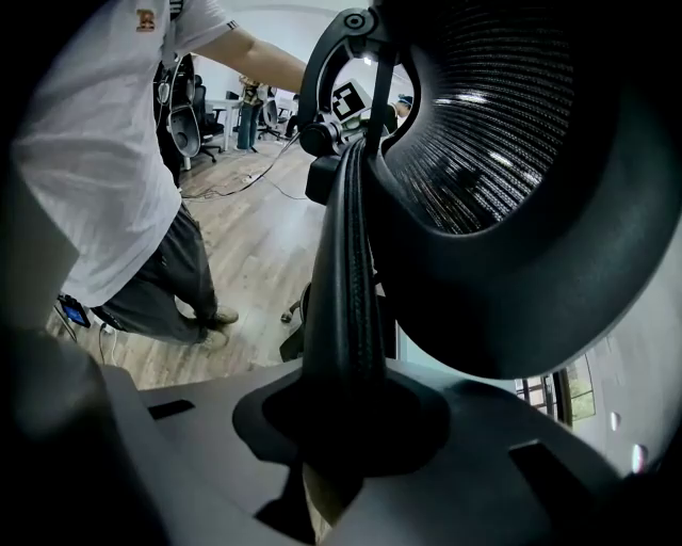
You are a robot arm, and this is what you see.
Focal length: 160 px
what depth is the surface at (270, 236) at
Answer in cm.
144.7 centimeters
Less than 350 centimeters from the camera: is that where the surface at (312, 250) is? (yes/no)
yes
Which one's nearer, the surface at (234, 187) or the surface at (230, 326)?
the surface at (230, 326)
